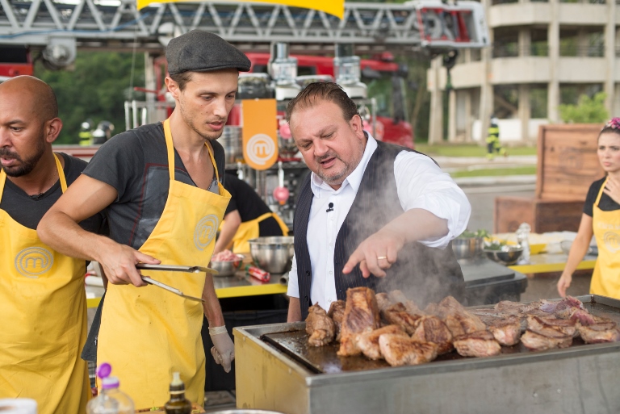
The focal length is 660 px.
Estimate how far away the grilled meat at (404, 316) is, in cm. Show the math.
Edges: (381, 310), (415, 329)
Real size ≈ 13.5 cm
Size in pixels = √((415 − 381)² + (329 − 310)²) = 39 px
Depth = focal length × real size / size in pixels = 660 × 13.5 / 39 = 228.5 cm
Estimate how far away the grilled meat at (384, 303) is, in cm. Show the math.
Edges: (377, 293), (387, 308)
Real size ≈ 6.8 cm
Size in pixels = √((387 − 377)² + (308 − 293)²) = 18 px
Depth = focal length × real size / size in pixels = 660 × 6.8 / 18 = 249.3 cm
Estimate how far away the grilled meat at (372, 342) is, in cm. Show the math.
Edges: (364, 355), (398, 325)
Real size ≈ 14.0 cm
Size in pixels = √((398 − 364)² + (355 − 325)²) = 45 px
Depth = focal length × real size / size in pixels = 660 × 14.0 / 45 = 205.3 cm
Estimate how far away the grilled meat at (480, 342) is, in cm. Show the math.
Edges: (454, 348), (497, 341)
Real size ≈ 13.5 cm
Size in pixels = √((497 − 454)² + (348 − 341)²) = 44 px
Depth = focal length × real size / size in pixels = 660 × 13.5 / 44 = 202.5 cm
